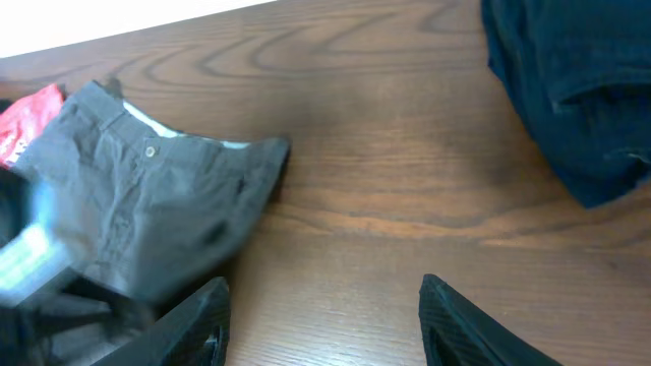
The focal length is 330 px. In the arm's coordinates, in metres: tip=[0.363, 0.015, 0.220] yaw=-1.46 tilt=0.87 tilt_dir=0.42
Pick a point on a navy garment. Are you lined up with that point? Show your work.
Navy garment: pixel (580, 82)
Going straight down, the gripper lands at: (409, 312)
Error right in the image: about 0.138 m
Error up in the image: about 0.145 m
Image right, in the arm's axes = (cos(yaw), sin(yaw)) = (cos(-1.46), sin(-1.46)) = (0.111, -0.994)
Image up, in the arm's axes = (-sin(yaw), cos(yaw)) = (0.994, 0.111)
Move = error right * image right + error up * image up = 0.138 * (0.111, -0.994) + 0.145 * (0.994, 0.111) = (0.159, -0.121) m
Target = tip + move = (0.363, 0.015) + (0.159, -0.121) = (0.522, -0.106) m
Distance to move = sqrt(0.159^2 + (-0.121)^2) = 0.200 m
Lined up (within 0.02 m)? 0.200 >= 0.02, so no
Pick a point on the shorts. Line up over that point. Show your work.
Shorts: pixel (153, 203)
Going straight down, the gripper lands at: (409, 312)
Error right in the image: about -0.313 m
Error up in the image: about 0.128 m
Image right, in the arm's axes = (cos(yaw), sin(yaw)) = (cos(-1.46), sin(-1.46)) = (0.111, -0.994)
Image up, in the arm's axes = (-sin(yaw), cos(yaw)) = (0.994, 0.111)
Move = error right * image right + error up * image up = -0.313 * (0.111, -0.994) + 0.128 * (0.994, 0.111) = (0.092, 0.325) m
Target = tip + move = (0.363, 0.015) + (0.092, 0.325) = (0.455, 0.340) m
Distance to move = sqrt(0.092^2 + 0.325^2) = 0.338 m
Lined up to begin with (within 0.02 m)? 0.338 >= 0.02, so no
